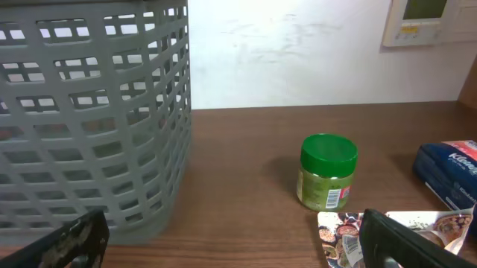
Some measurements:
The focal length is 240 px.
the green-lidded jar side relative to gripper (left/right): Right
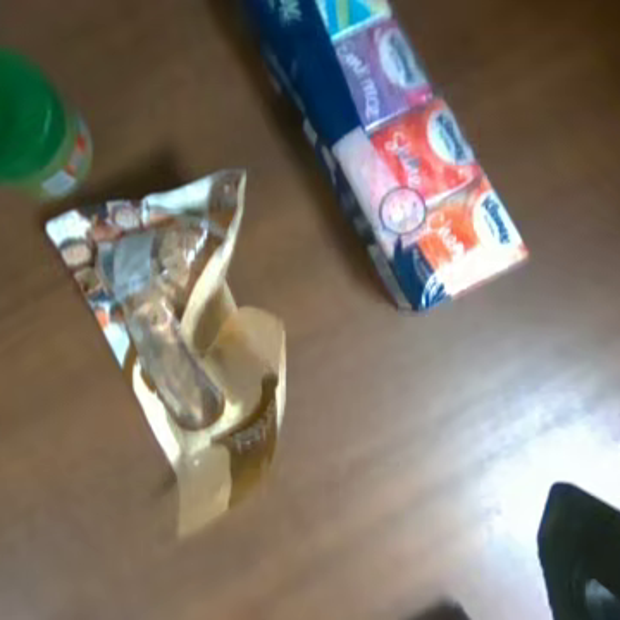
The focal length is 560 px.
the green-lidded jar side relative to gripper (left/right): Left
